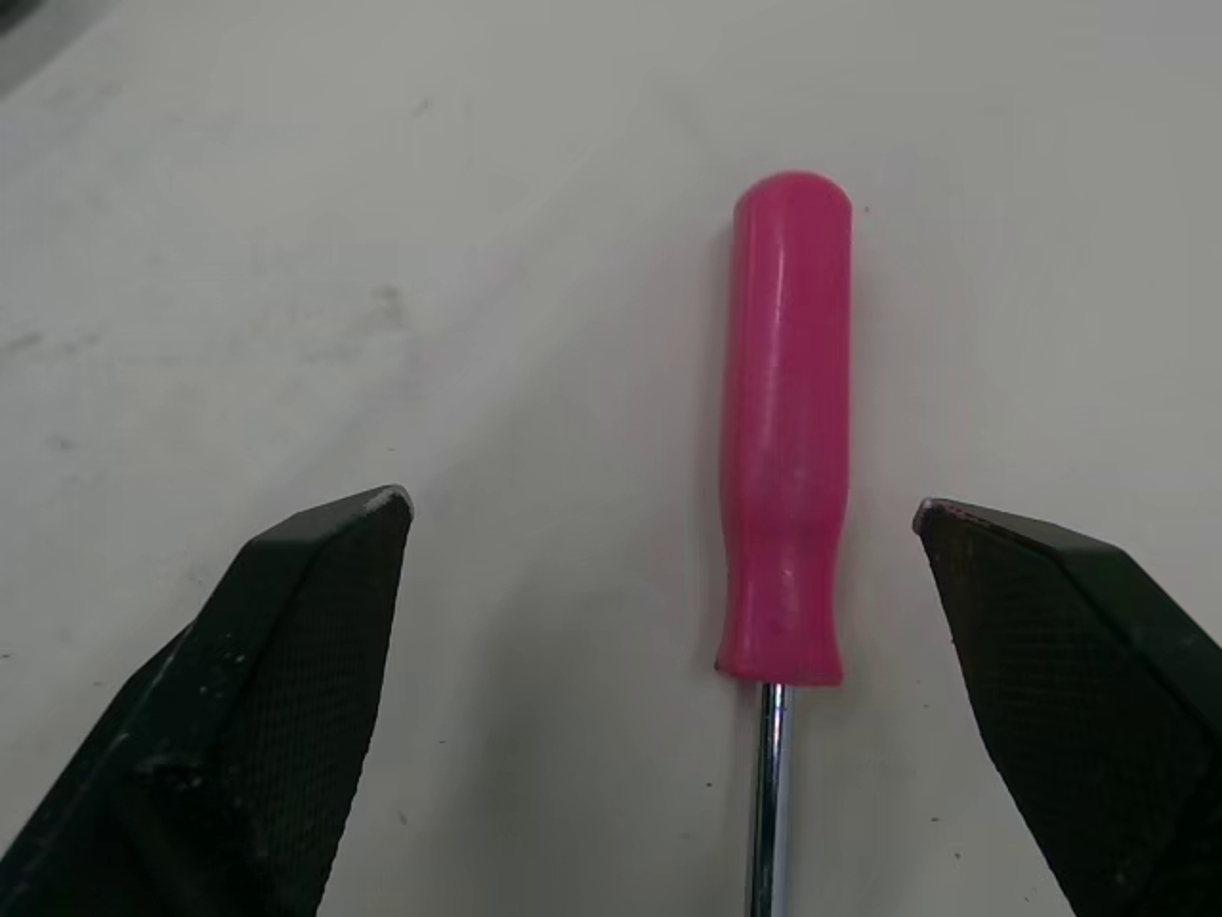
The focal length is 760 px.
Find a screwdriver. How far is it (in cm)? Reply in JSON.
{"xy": [787, 342], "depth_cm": 12.0}
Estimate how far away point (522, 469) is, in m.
0.129
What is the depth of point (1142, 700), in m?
0.062
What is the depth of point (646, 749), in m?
0.113
